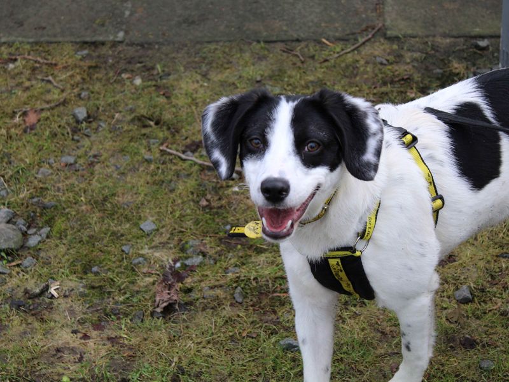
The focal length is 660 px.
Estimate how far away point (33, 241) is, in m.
4.344
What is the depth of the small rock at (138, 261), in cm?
418.4
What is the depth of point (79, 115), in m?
5.377
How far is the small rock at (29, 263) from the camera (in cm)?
418.4
